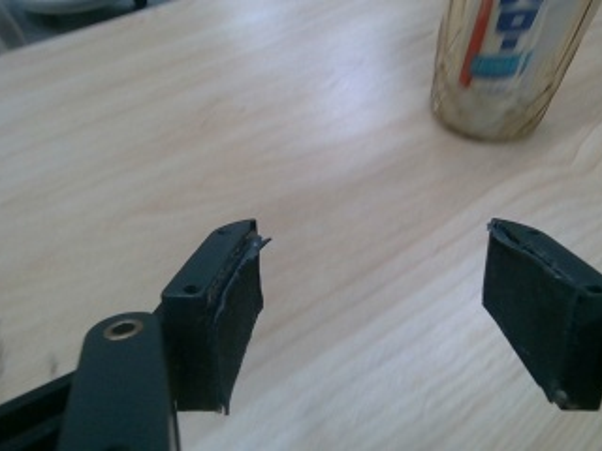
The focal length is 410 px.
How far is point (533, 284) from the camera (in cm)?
8.3
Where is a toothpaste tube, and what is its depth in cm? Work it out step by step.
Pixel: (508, 40)
Endpoints: (435, 70), (565, 70)
Apparent span = 565 - 435 = 130 px
Real span: about 6.8 cm
Depth = focal length * real span / apparent span = 410 * 6.8 / 130 = 21.4 cm
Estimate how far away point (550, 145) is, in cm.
24.9
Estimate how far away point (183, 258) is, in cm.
21.1
